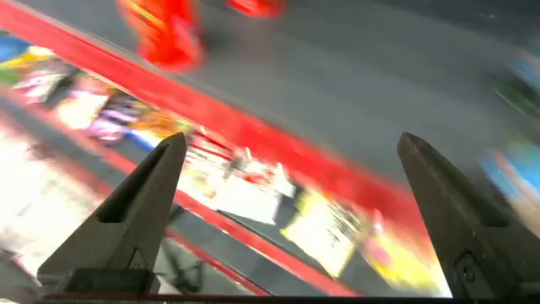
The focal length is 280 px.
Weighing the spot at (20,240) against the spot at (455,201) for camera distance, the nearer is the spot at (455,201).
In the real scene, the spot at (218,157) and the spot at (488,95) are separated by 524 millimetres, point to point.
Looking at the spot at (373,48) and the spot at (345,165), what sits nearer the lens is the spot at (345,165).
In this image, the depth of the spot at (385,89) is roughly 302 millimetres.
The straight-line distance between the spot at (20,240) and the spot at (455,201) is 1486 millimetres.
